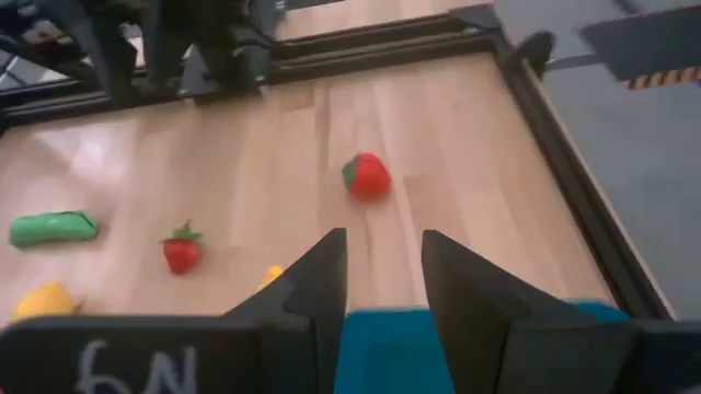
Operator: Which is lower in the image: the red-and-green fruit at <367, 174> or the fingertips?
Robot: The fingertips
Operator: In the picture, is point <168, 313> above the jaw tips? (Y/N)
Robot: N
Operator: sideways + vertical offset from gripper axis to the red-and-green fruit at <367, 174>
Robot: Right: 0.5 cm, then down: 4.6 cm
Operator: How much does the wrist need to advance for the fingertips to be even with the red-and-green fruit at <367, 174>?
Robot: Approximately 23.4 cm
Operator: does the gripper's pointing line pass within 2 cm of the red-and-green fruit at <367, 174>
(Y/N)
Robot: N
